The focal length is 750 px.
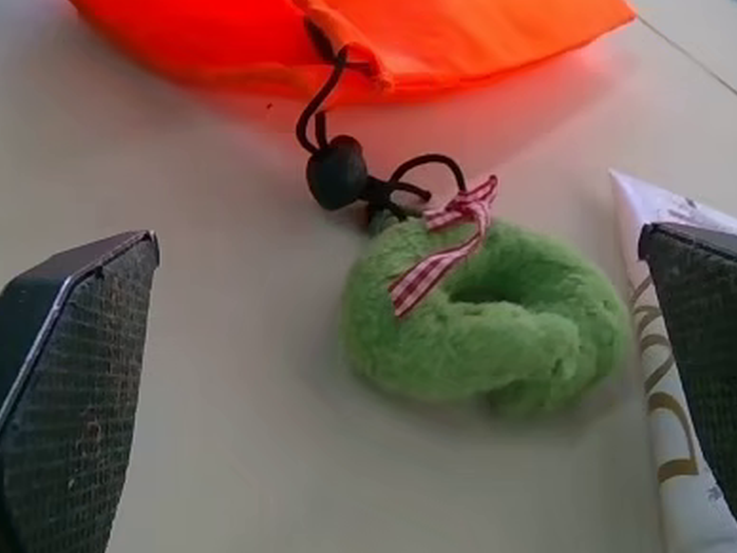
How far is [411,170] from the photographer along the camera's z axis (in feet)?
0.748

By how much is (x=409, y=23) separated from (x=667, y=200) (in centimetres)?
10.1

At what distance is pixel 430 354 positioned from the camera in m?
0.163

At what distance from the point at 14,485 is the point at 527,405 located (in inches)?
5.16

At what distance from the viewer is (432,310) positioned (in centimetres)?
16.4

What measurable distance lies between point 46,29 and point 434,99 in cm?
13.1

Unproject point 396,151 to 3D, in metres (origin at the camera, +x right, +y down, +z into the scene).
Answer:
(0.009, -0.040, 0.236)

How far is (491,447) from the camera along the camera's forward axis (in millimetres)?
170

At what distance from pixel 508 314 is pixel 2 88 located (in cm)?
14.9

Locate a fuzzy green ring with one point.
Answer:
(491, 308)

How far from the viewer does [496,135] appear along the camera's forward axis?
0.856 ft

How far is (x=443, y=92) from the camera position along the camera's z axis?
0.893 feet

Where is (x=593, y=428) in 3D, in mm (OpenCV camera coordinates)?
(52, 35, 181)

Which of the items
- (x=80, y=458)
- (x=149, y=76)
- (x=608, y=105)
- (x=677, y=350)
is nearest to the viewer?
(x=80, y=458)

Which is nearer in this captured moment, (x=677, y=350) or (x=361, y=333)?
(x=677, y=350)

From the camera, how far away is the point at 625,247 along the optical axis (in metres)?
0.229

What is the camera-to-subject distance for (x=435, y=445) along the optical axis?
6.52 inches
